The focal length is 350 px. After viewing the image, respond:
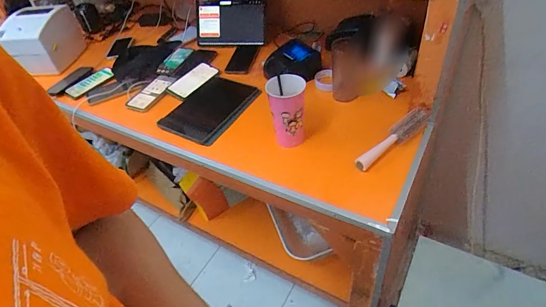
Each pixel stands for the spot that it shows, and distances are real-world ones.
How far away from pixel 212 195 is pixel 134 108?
0.681 metres

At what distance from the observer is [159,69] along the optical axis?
1215mm

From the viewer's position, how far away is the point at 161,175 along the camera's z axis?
170.3cm

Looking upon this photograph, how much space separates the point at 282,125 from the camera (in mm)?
799

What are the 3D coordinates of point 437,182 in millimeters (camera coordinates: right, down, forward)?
(693, 123, 1461)

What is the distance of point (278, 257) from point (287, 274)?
78mm

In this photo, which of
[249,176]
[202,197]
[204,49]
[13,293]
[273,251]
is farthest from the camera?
[202,197]

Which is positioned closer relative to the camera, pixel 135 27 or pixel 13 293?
pixel 13 293

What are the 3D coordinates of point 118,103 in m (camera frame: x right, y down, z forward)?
(-0.478, -0.155, 1.062)

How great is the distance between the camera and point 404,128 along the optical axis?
0.831 metres

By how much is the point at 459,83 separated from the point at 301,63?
0.621 metres

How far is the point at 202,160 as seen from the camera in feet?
2.688

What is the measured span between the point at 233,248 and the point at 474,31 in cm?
128.7

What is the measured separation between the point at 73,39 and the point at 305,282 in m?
1.442

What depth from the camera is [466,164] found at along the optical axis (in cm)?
137.9

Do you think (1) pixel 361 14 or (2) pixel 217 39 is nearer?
(1) pixel 361 14

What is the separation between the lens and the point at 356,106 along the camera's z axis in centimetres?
94.5

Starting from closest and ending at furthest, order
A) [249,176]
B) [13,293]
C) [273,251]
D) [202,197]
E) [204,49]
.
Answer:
[13,293]
[249,176]
[204,49]
[273,251]
[202,197]

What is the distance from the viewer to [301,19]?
4.570 ft

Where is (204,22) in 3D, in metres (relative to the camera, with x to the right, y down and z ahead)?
(-0.267, -0.512, 1.350)

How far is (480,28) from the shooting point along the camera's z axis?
1184 millimetres

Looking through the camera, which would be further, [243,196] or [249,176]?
[243,196]

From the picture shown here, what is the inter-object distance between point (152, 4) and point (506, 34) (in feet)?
4.905
